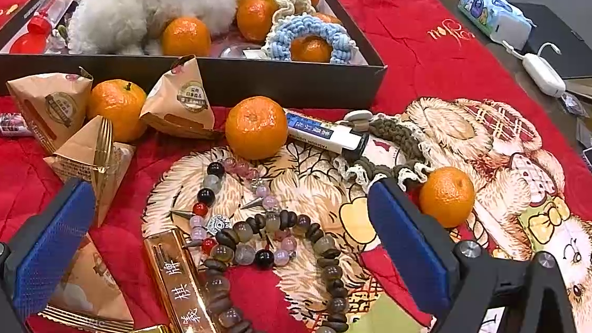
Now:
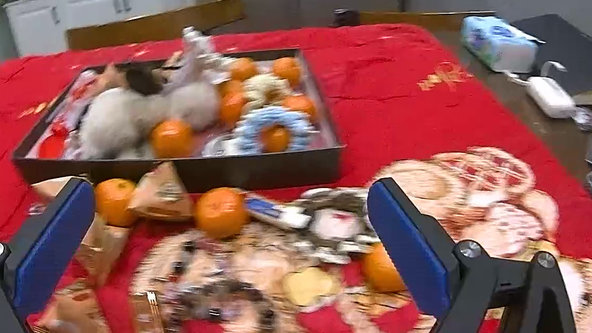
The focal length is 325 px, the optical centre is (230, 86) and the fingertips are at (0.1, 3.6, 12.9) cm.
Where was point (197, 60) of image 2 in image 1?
out of view
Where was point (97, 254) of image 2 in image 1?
[100, 177]
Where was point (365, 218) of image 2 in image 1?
[413, 148]
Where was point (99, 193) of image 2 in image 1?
[99, 94]
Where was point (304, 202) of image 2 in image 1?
[347, 124]
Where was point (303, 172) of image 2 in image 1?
[340, 91]
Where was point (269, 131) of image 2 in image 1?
[304, 41]
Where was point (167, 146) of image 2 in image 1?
[184, 44]
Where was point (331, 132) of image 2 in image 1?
[363, 55]
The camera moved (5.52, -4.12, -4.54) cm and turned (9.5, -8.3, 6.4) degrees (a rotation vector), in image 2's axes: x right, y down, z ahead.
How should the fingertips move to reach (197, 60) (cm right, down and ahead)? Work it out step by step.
In image 1: out of view, so can't triangulate
Estimated depth ≈ 32.6 cm
Right of the camera = (x − centre x) × depth ÷ focal length = (197 − 230) × 32.6 ÷ 325 = -3.3 cm
Down from the camera = (y − centre y) × depth ÷ focal length = (60 − 86) × 32.6 ÷ 325 = -2.6 cm
From the fingertips = (right, down, depth) − fingertips = (-3.3, -2.6, 32.6) − (0.1, 3.6, 12.9) = (-3.4, -6.2, 19.7) cm
Would the fingertips close on that exact spot? no
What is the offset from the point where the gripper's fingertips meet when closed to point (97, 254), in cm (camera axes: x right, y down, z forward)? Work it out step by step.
In image 1: (100, 177)
Lens distortion: too large to triangulate
Estimated depth ≈ 18.7 cm
Right of the camera ≈ -9.0 cm
Down from the camera ≈ 11.5 cm
From the fingertips = (right, down, depth) − fingertips = (-9.0, 11.5, 18.7) − (0.1, 3.6, 12.9) = (-9.1, 7.9, 5.8) cm
Would the fingertips close on that exact spot? no
